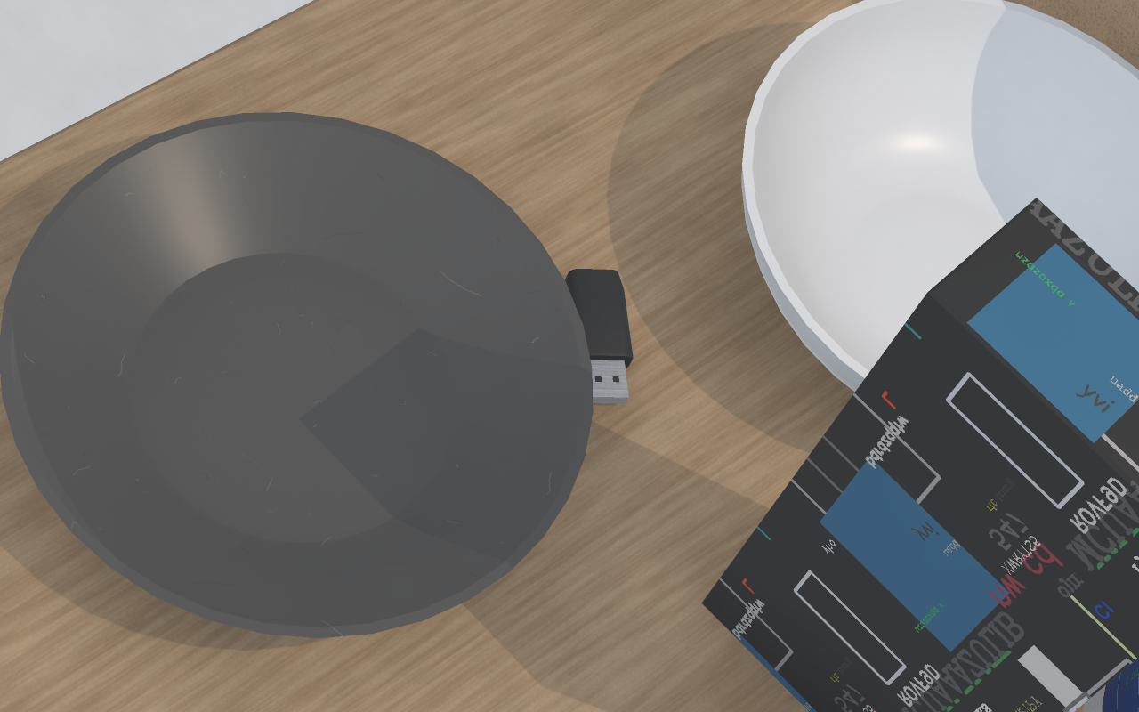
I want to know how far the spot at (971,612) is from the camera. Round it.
58 cm or so.
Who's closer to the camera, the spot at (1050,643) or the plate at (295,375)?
The closer one is the spot at (1050,643).
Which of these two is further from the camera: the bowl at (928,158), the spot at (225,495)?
the bowl at (928,158)
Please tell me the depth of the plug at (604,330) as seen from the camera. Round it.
The camera is 69 cm from the plug at (604,330).
